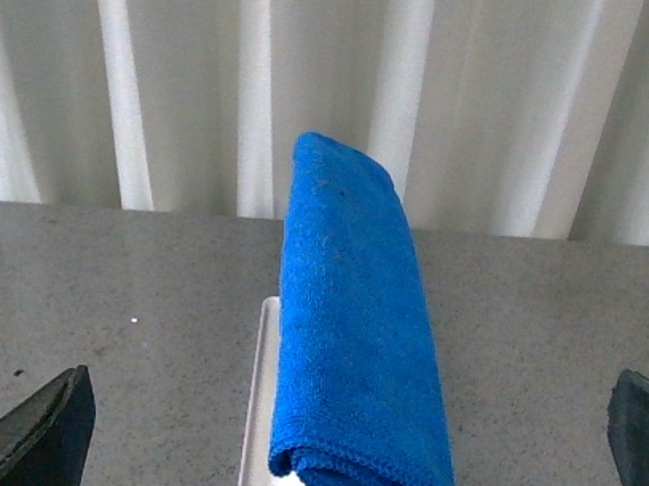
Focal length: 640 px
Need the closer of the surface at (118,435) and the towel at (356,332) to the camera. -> The towel at (356,332)
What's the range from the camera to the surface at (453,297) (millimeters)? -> 626 millimeters
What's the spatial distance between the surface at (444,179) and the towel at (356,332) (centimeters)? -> 42.6 centimeters
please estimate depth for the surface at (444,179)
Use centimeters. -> 73.1 centimeters
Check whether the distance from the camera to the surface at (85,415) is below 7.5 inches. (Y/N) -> Y
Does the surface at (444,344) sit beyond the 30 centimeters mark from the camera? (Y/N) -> Y
